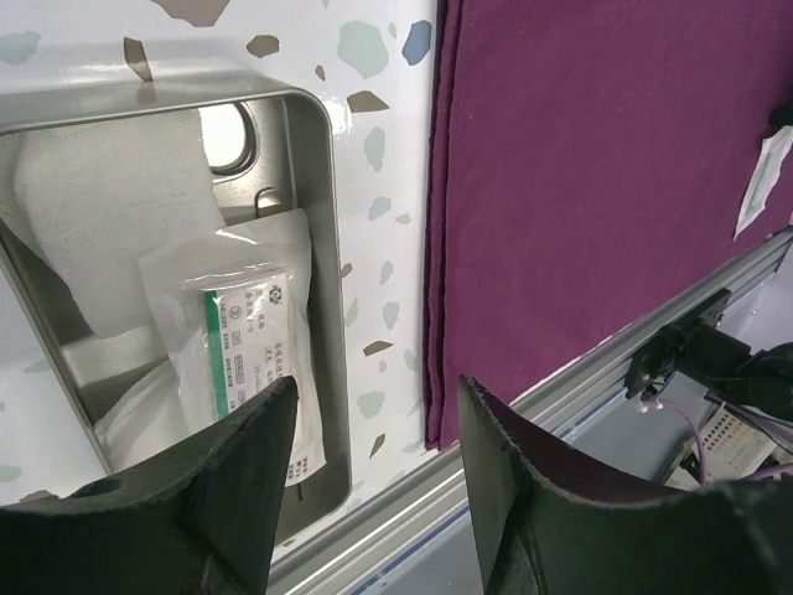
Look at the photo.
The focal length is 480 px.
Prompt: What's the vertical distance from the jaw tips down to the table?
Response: 68 mm

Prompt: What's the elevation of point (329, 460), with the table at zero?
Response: 17 mm

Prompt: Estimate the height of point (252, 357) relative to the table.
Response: 18 mm

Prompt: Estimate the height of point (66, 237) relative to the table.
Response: 15 mm

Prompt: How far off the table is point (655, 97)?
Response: 0 mm

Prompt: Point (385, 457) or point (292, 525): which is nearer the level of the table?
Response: point (385, 457)

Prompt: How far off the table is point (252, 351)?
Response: 18 mm

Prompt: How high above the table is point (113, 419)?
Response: 16 mm

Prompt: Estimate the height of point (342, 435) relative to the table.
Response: 23 mm

